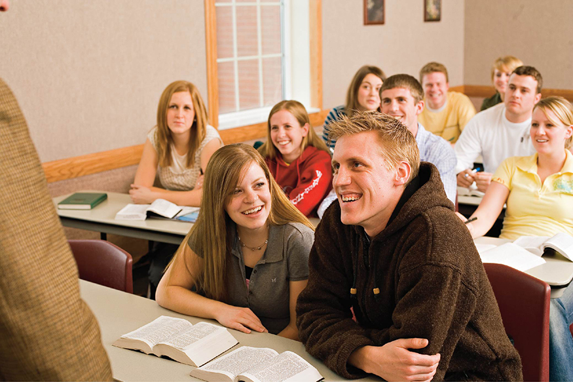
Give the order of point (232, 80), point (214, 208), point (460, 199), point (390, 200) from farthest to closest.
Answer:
point (232, 80) → point (460, 199) → point (214, 208) → point (390, 200)

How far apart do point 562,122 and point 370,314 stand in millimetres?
1710

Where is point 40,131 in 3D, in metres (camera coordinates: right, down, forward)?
(-1.55, -0.37, 3.67)

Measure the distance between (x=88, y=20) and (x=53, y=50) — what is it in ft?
1.07

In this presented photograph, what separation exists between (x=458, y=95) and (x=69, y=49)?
321 cm

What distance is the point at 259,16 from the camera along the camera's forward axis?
512cm

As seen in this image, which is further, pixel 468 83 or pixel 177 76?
pixel 468 83

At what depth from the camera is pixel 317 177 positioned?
321 centimetres

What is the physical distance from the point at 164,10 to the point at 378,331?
131 inches

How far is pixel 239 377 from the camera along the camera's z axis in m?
1.46

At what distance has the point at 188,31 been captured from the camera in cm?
442

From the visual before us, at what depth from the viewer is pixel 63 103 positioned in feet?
12.3

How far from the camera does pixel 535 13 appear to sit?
23.5 feet

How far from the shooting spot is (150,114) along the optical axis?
4.27 m

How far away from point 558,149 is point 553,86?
4965 mm

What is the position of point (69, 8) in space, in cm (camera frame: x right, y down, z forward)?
(-138, -116, 371)

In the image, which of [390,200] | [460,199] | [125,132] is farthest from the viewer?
[125,132]

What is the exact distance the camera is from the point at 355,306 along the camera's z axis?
171 centimetres

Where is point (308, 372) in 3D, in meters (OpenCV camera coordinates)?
(0.06, 0.47, 1.50)

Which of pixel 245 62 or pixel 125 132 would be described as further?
pixel 245 62

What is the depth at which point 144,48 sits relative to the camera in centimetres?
415

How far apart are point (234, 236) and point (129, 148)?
2367 mm

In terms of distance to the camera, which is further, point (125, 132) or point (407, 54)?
point (407, 54)
